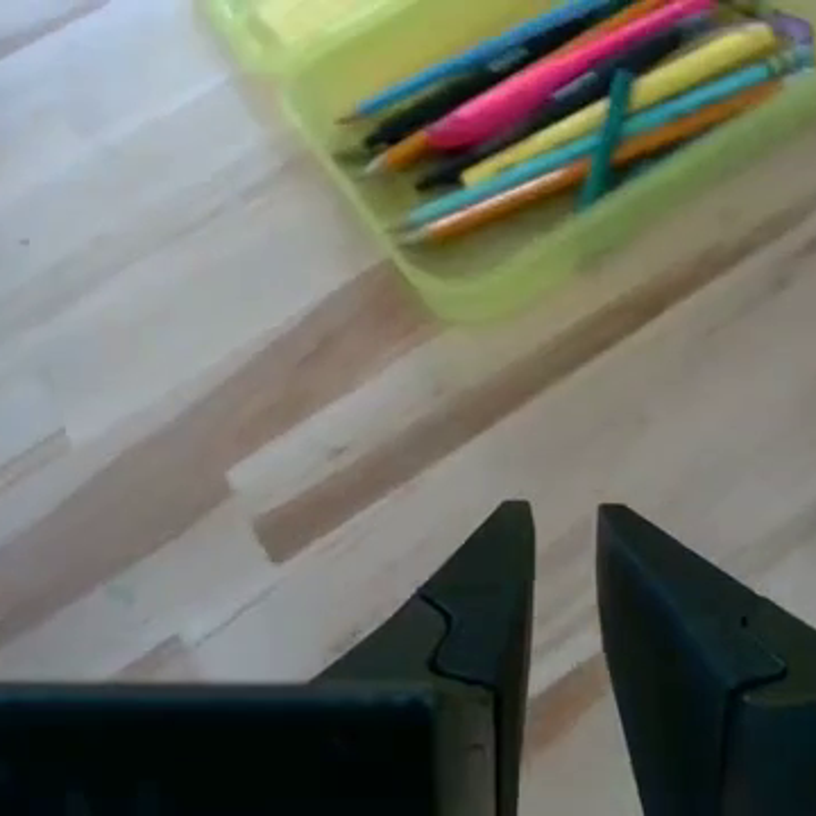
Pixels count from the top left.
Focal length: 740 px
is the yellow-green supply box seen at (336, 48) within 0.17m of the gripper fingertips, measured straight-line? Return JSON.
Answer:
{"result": false}
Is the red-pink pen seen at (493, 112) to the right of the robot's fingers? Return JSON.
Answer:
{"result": false}
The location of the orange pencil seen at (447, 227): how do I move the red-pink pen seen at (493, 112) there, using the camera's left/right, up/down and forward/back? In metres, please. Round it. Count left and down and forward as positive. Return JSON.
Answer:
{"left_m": 0.02, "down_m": 0.05, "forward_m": -0.01}
